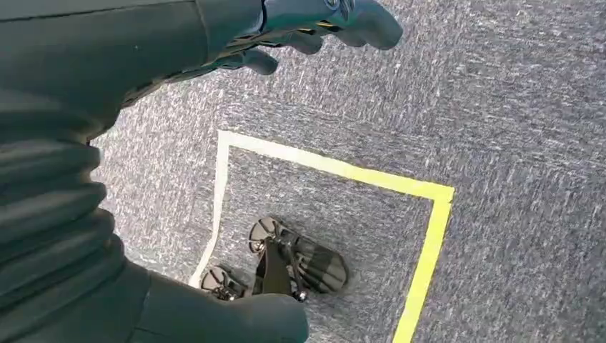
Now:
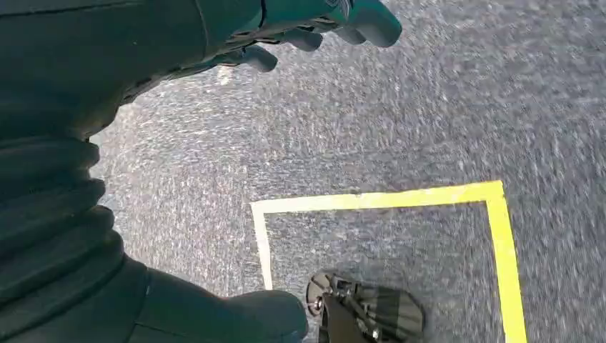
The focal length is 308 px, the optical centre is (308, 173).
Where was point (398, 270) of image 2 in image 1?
[338, 235]
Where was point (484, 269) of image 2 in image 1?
[410, 256]
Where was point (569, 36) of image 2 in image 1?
[571, 76]
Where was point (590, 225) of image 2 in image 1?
[505, 246]
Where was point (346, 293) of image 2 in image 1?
[287, 243]
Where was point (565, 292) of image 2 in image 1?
[462, 290]
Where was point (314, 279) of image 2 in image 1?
[261, 220]
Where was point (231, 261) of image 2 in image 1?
[185, 180]
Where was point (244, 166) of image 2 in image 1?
[220, 90]
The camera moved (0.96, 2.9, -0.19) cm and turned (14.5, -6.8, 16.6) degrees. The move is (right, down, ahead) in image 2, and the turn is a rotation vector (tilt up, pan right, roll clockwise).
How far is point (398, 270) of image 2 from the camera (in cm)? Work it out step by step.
Match in image 1: (338, 235)
Lens distortion: small
Without the rotation = (338, 235) rotated by (-14.5, 6.8, -16.6) degrees = (410, 305)
Disparity in y = 305 - 270 = 35 px
Pixels from centre = 305 - 173 = 132 px
Depth = (focal length * move down - pixels from centre * move ahead) / disparity = (308 * 2.9 - 132 * (-0.19)) / 35 = (893.2 - (-25.08)) / 35 = 918.28 / 35 = 26.2 cm
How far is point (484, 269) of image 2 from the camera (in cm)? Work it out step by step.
Match in image 1: (410, 256)
Lens distortion: small
Without the rotation = (410, 256) rotated by (-14.5, 6.8, -16.6) degrees = (500, 309)
Disparity in y = 309 - 269 = 40 px
Pixels from centre = 309 - 173 = 136 px
Depth = (focal length * move down - pixels from centre * move ahead) / disparity = (308 * 2.9 - 136 * (-0.19)) / 40 = (893.2 - (-25.84)) / 40 = 919.04 / 40 = 23.0 cm
